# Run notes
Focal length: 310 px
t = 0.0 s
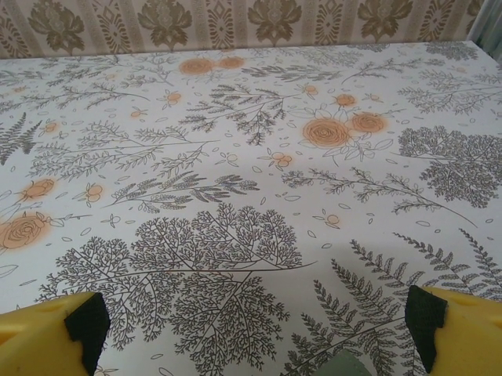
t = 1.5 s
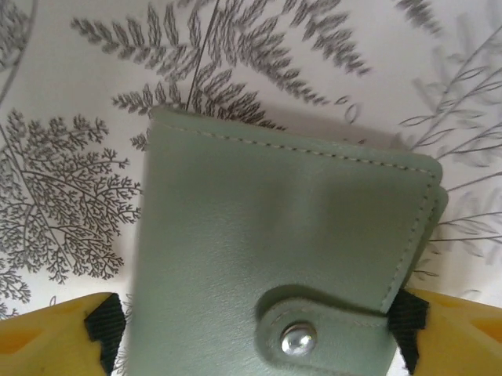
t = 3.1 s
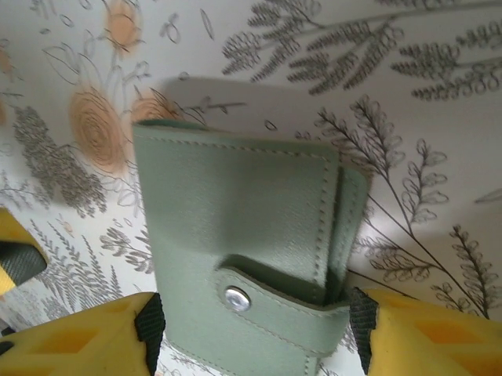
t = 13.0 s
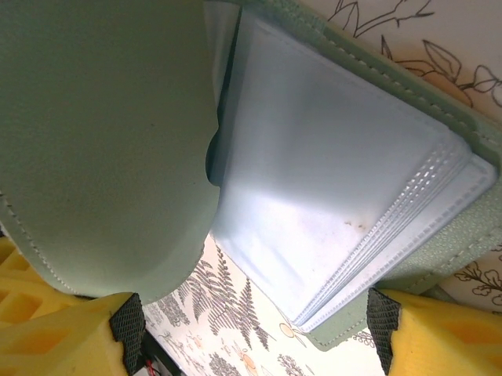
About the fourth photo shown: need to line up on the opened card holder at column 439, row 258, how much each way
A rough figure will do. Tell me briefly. The move is 5cm to the right and 2cm up.
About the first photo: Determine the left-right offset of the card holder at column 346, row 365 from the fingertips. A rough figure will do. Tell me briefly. 4cm to the right, roughly.
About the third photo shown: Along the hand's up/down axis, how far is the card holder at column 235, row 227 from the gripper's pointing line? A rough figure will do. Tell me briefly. 2cm up relative to the gripper axis.
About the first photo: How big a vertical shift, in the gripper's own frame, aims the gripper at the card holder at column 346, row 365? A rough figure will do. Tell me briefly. Looks like 7cm down.
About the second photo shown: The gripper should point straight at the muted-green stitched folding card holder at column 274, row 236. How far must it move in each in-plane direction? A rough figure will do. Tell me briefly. 0cm to the right and 3cm up should do it.
